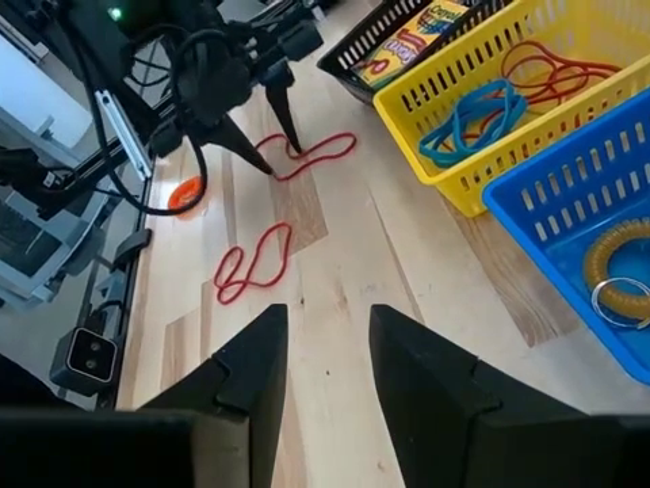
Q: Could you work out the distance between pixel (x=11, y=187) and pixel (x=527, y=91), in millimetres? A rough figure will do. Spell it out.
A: Seven hundred ninety-one millimetres.
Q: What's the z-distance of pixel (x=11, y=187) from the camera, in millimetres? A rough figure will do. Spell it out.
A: Seven hundred seventeen millimetres.
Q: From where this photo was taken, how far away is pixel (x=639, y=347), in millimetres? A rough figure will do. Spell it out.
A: Two hundred five millimetres.
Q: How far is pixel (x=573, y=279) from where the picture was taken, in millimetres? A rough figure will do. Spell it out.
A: Two hundred thirty-six millimetres.
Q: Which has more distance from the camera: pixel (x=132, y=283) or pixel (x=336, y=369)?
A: Pixel (x=132, y=283).
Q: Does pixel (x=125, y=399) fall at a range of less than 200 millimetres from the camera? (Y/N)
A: N.
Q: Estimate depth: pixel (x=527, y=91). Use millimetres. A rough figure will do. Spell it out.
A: Three hundred twenty-two millimetres.
